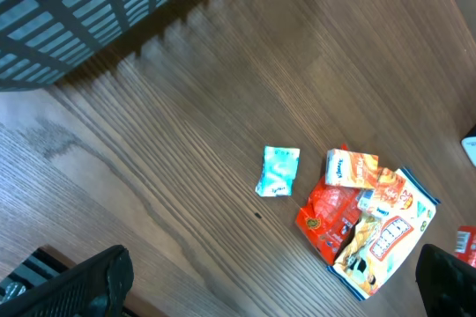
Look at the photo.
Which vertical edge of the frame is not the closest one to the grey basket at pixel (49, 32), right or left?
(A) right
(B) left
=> A
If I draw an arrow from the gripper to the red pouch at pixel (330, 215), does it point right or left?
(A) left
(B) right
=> B
